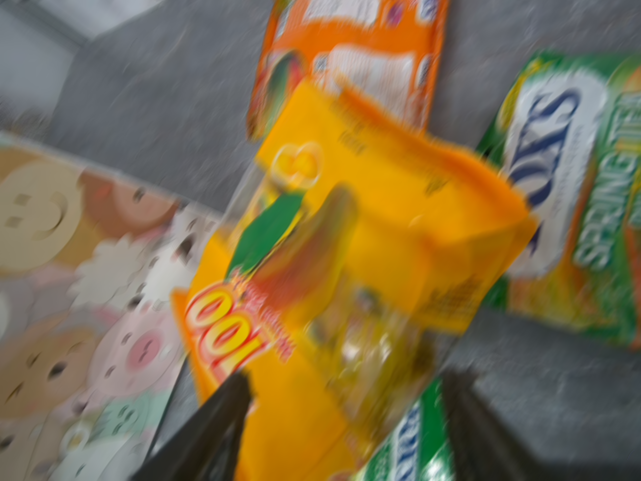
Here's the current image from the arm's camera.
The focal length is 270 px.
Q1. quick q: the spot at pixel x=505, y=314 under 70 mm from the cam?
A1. no

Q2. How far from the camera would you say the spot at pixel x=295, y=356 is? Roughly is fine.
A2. The spot at pixel x=295, y=356 sits about 127 mm away.

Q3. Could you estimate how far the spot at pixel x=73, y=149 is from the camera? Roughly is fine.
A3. The depth is 468 mm.

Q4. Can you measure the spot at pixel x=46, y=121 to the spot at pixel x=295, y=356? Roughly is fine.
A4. roughly 733 mm

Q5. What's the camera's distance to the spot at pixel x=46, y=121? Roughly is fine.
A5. Somewhere near 571 mm.

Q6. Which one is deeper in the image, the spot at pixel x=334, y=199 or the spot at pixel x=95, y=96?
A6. I think the spot at pixel x=95, y=96.

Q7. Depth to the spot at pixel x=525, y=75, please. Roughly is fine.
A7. That's 136 mm.

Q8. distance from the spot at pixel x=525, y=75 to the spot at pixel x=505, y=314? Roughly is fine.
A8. Approximately 122 mm.

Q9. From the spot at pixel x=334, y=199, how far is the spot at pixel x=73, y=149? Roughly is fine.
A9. 545 mm or so.

